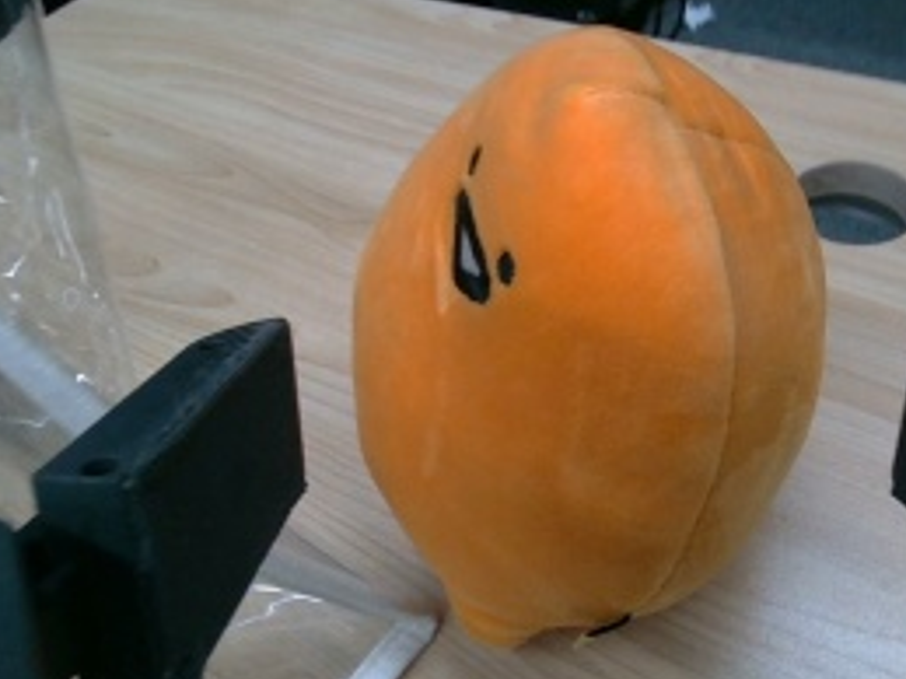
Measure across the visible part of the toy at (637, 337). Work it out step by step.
Real size ≈ 9.9 cm
Edge pixels: (355, 337), (823, 337)
Size in the image = 823 - 355 = 468 px
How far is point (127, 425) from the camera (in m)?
0.073
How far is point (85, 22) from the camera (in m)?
0.510
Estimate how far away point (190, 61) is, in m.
0.454
